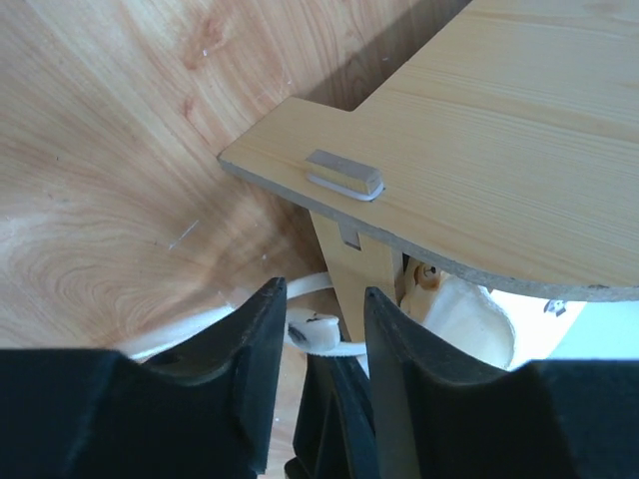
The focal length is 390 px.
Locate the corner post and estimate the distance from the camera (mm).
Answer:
(357, 264), 214 mm

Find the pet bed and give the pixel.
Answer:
(519, 130)

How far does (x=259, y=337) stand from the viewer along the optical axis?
0.09 meters

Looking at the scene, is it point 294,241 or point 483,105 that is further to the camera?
point 294,241

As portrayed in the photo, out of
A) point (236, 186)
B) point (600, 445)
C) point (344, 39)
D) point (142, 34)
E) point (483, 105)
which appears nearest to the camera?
point (600, 445)

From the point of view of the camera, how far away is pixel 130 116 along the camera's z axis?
165 mm

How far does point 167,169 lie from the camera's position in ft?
0.62

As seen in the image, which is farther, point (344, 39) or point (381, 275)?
point (344, 39)

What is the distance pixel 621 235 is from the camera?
132 mm

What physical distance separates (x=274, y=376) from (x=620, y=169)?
5.98 inches

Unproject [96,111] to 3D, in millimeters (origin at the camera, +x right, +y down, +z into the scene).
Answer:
(-92, -53, 154)

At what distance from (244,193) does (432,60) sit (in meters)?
0.14

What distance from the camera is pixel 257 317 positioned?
10.4cm

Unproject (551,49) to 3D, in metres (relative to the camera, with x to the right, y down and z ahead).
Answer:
(0.124, -0.107, 0.212)

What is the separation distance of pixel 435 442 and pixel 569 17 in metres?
0.27

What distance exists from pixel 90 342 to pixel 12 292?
0.05 metres

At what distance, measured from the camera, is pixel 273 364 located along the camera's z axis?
0.11 m

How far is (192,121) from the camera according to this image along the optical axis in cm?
18.9

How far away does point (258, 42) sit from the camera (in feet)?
0.66
